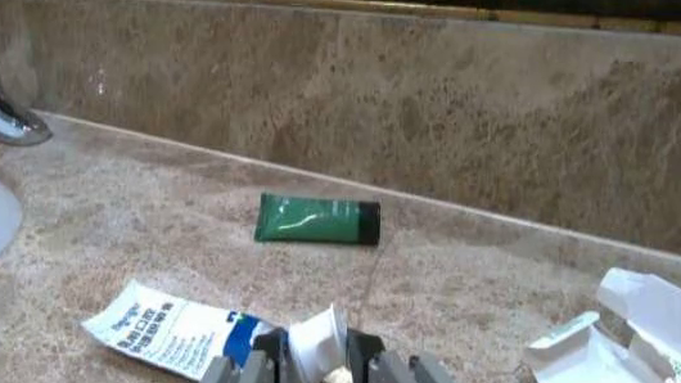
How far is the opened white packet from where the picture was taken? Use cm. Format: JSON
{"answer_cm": 23.5}

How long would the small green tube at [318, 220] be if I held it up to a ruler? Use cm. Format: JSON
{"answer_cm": 9.9}

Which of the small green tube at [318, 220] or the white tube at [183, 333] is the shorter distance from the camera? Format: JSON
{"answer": "white tube"}

